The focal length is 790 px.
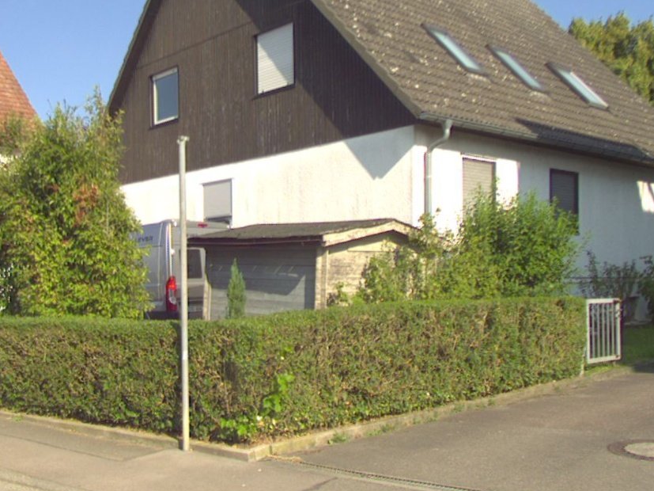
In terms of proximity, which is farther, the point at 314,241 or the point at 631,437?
the point at 314,241

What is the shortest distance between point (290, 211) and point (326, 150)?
4.49 ft

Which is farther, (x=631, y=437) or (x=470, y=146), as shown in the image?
(x=470, y=146)

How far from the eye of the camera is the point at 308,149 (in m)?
15.4

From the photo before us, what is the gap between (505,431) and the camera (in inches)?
314

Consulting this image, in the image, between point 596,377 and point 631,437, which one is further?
point 596,377

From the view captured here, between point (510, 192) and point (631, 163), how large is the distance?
17.1 feet

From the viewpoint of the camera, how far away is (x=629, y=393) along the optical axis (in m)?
10.1

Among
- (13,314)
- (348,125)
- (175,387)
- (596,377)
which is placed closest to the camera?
(175,387)

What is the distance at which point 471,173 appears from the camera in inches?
591

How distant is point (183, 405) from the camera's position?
7.36 metres

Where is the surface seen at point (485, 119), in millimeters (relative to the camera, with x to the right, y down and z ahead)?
(2635, -2087, 14548)

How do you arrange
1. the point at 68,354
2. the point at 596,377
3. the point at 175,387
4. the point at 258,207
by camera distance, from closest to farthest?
the point at 175,387 < the point at 68,354 < the point at 596,377 < the point at 258,207

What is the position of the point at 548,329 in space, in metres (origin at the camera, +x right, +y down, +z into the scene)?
(2.69, 1.04, 10.52)

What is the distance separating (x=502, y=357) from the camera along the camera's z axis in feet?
31.8

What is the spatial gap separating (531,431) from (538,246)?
513 cm

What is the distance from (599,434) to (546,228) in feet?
18.7

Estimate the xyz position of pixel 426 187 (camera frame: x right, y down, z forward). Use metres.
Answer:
(1.60, -0.94, 13.92)

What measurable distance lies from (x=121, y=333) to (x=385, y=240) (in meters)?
4.97

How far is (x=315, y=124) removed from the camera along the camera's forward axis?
50.3 ft

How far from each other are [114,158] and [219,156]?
690 centimetres

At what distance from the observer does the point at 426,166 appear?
1396 cm

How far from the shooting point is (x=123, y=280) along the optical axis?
9.31 m
